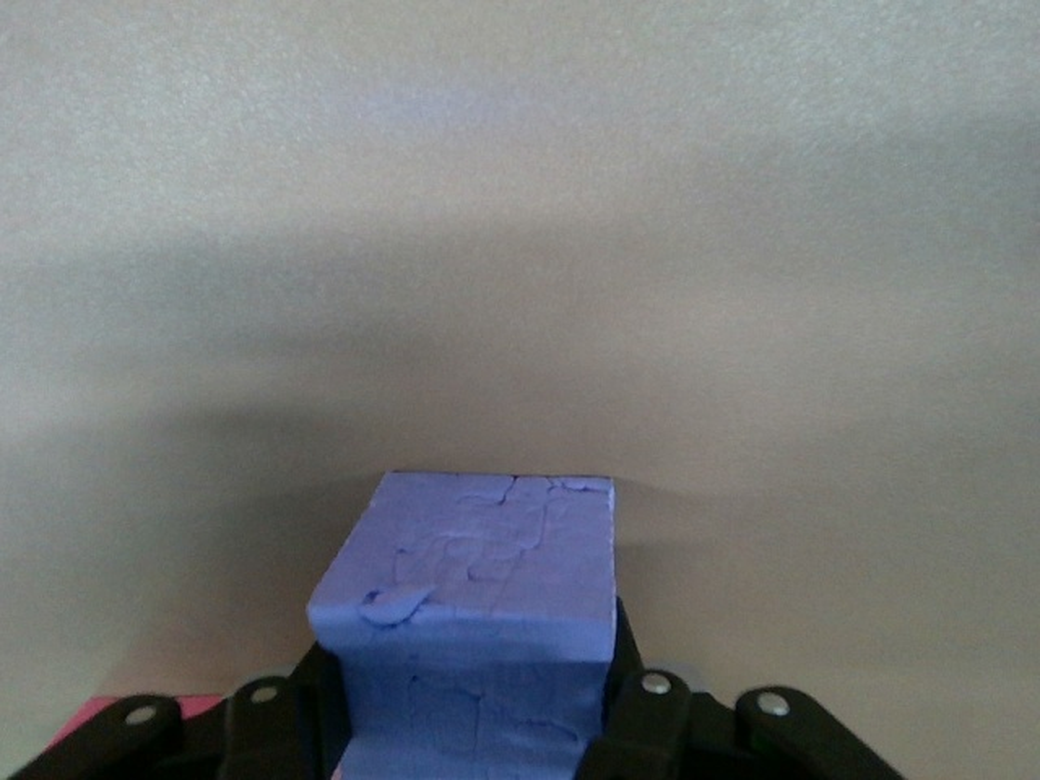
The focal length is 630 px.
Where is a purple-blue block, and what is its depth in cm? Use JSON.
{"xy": [463, 602], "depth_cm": 12.1}
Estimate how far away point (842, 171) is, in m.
0.135
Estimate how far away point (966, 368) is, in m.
0.147
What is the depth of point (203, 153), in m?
0.149
